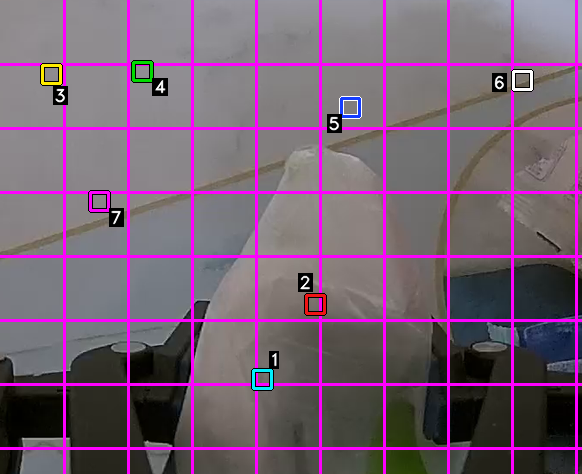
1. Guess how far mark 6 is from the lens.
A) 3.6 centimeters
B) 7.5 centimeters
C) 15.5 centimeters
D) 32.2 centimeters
D)
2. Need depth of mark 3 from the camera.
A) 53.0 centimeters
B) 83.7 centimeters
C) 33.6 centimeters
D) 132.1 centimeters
C)
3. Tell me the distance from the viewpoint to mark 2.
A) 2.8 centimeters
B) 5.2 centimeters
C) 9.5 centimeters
C)
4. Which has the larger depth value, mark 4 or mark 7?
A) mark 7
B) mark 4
B)
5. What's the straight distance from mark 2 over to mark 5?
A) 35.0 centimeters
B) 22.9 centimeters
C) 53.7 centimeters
B)
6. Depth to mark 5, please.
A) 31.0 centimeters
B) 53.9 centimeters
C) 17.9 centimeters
A)
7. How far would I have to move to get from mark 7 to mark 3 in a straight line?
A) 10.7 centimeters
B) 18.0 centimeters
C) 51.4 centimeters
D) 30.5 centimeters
A)
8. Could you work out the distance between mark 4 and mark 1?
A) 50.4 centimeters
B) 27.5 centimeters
B)
